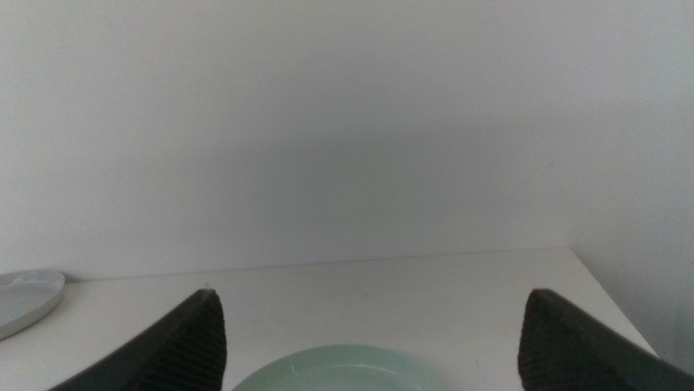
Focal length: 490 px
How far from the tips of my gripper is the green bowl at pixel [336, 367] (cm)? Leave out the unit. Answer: 34.6
